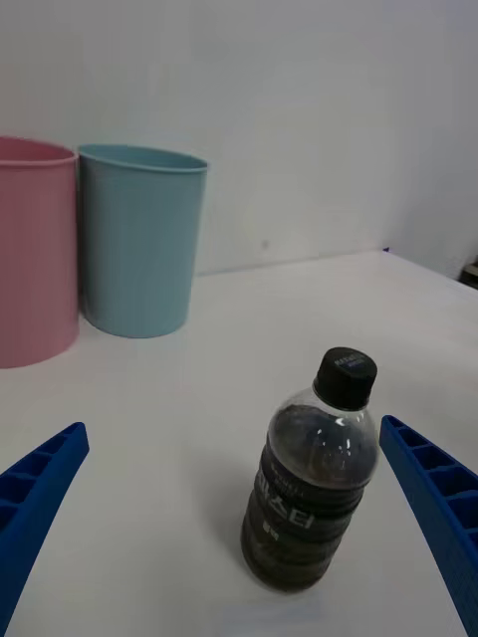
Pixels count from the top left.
**Question:** Is the black cap near <346, 375> small enough across to fit a 5 cm opening? Yes or no?
**Answer:** Yes

**Question:** From this vantage point, how far off is the black cap near <346, 375> in centimetres?
**Answer:** Roughly 20.2 cm

